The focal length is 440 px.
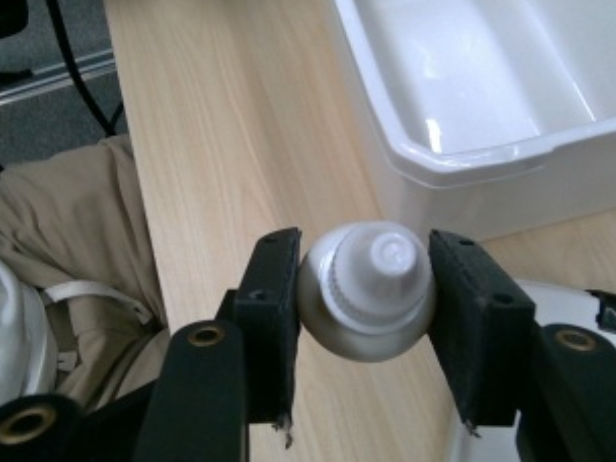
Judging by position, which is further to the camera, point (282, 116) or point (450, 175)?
point (282, 116)

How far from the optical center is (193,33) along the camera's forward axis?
0.363 metres

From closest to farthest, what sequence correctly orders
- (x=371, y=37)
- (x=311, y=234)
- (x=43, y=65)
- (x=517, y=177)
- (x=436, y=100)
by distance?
(x=517, y=177) → (x=311, y=234) → (x=436, y=100) → (x=371, y=37) → (x=43, y=65)

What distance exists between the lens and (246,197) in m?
0.303

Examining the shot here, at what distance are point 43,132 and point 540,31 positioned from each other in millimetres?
1212

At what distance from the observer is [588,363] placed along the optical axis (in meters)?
0.062

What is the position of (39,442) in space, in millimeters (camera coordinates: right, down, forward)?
(-32, 25, 53)

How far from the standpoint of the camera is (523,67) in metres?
0.311

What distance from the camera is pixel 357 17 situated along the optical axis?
0.178m

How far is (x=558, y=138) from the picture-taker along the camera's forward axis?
15.1 cm

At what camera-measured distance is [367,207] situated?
0.290 m

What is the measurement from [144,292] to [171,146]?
148 millimetres

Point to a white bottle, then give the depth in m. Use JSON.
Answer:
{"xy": [367, 292], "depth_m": 0.083}

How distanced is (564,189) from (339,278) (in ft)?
0.565

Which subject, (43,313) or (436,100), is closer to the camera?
(436,100)

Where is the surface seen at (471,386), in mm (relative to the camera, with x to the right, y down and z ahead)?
(28, 27, 76)

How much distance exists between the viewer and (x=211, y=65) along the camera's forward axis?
1.144 ft

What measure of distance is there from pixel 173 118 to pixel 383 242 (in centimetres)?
29.0
